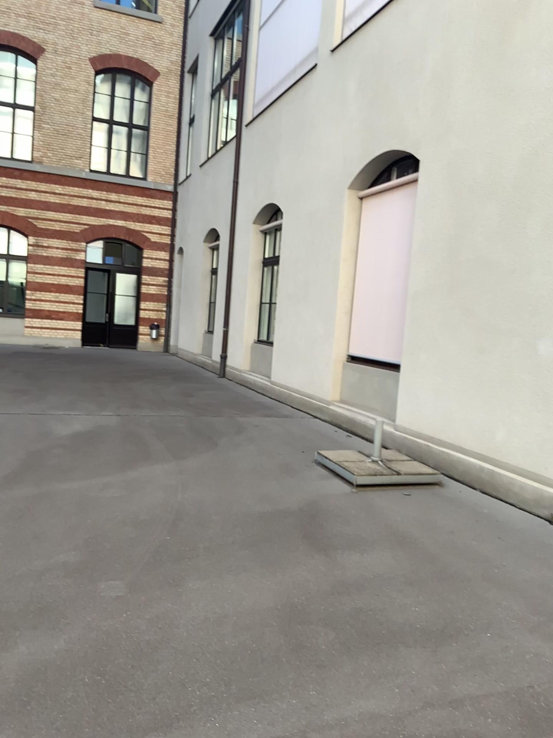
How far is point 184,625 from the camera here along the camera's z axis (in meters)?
2.77

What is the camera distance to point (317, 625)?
285cm

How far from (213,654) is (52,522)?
1.85 metres

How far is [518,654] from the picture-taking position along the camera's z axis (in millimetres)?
2719

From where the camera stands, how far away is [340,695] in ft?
7.70

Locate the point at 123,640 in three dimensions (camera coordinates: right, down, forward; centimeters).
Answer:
(-65, 116, 263)

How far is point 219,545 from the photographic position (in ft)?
12.3

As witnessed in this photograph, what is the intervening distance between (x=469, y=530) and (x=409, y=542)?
0.57 metres

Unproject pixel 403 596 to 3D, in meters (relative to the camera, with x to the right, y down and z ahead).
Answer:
(0.65, 1.19, 3.21)

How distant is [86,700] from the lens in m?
2.23

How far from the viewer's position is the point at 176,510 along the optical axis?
4.33 metres

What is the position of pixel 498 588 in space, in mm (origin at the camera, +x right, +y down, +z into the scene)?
(1210, 1213, 3393)

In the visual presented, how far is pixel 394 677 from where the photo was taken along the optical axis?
2477 millimetres

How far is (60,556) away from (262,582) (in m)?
1.15

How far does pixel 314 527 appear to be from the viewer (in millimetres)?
4164
